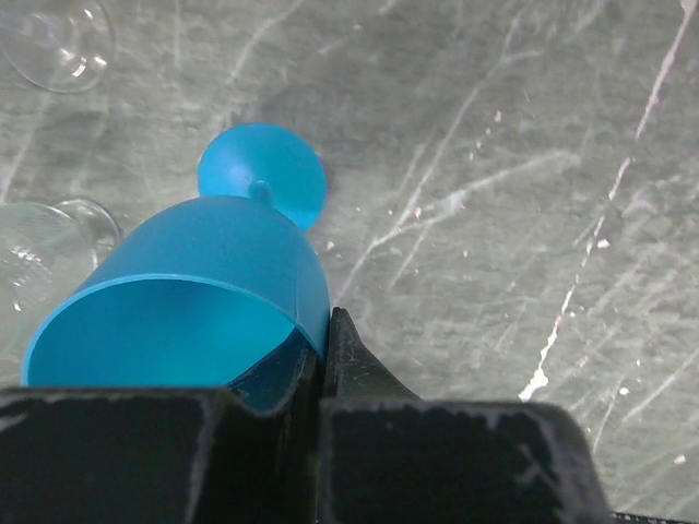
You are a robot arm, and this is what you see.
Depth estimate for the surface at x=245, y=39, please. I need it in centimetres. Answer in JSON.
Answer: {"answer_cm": 26.4}
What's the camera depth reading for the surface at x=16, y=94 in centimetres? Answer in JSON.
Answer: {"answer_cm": 26.8}
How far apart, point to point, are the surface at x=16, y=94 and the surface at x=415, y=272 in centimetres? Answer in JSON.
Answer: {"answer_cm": 28.9}
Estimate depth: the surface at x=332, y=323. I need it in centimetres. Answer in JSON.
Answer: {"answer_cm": 12.4}
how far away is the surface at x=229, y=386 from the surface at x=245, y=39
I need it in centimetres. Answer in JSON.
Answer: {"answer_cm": 24.8}
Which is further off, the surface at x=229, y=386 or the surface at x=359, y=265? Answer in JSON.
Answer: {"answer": "surface at x=359, y=265"}
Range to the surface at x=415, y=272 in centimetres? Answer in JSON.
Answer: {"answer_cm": 32.1}
